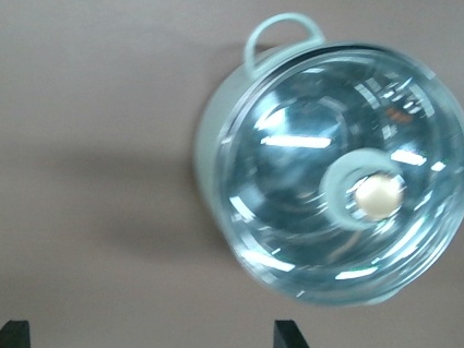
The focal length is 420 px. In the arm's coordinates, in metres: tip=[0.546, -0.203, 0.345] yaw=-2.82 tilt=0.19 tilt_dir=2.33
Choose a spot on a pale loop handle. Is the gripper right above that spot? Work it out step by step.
Pale loop handle: at (249, 50)
Where the gripper would land: (145, 147)
Offset right in the image ≈ 0.095 m
Offset up in the image ≈ 0.107 m
Image right, in the arm's axes = (cos(yaw), sin(yaw)) = (cos(-2.82), sin(-2.82)) = (-0.949, -0.316)
Image up, in the arm's axes = (-sin(yaw), cos(yaw)) = (0.316, -0.949)
Move = offset right × image right + offset up × image up = 0.095 × (-0.949, -0.316) + 0.107 × (0.316, -0.949) = (-0.056, -0.132) m
New position = tip + move = (0.546, -0.203) + (-0.056, -0.132) = (0.490, -0.335) m
Distance to move = √((-0.056)² + (-0.132)²) = 0.143 m
Lined up (within 0.02 m)? 0.143 ≥ 0.02, so no
